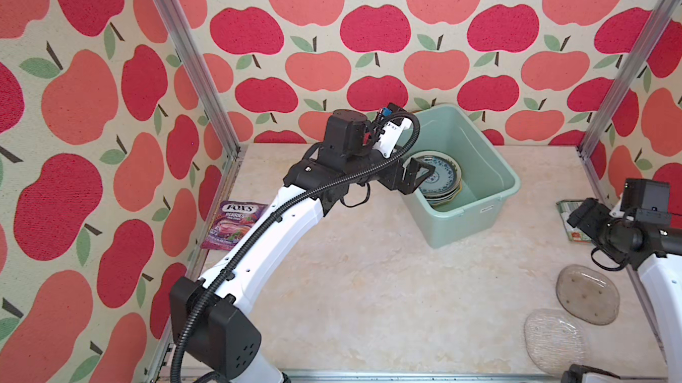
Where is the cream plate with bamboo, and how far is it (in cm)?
(453, 196), 107.3 cm
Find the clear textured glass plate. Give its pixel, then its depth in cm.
(537, 331), 85.4 cm
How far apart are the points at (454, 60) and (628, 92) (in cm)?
51.0
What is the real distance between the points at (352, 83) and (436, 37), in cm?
27.7
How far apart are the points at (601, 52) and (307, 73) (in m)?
0.820
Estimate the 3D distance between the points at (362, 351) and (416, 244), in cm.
30.4
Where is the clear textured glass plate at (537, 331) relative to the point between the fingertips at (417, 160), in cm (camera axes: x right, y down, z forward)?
28.4, 39.0, 10.3
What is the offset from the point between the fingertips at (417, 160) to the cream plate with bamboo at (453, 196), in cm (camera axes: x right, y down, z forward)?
12.8, 8.4, 32.2
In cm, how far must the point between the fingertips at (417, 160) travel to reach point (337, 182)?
27.0
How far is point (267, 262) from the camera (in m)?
0.476
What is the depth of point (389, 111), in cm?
64.2
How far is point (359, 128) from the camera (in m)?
0.585
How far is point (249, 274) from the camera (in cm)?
45.3
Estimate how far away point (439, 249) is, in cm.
99.4
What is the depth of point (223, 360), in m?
0.436
